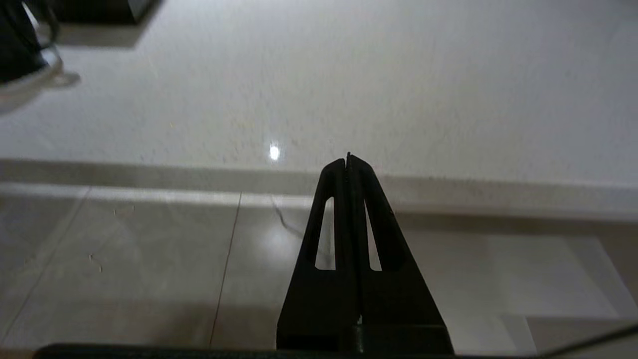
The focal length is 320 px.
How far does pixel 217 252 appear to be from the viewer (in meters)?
0.355

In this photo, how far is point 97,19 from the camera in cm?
41.0

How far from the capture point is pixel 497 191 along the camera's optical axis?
0.287m

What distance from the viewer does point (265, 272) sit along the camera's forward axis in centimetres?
36.1

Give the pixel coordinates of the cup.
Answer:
(20, 44)

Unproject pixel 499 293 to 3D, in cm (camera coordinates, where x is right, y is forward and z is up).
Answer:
(15.5, 27.8, -9.7)

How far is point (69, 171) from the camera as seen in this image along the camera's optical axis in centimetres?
29.2

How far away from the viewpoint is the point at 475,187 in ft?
0.940

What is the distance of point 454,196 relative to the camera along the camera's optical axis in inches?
11.34

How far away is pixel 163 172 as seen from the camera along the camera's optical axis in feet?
0.949
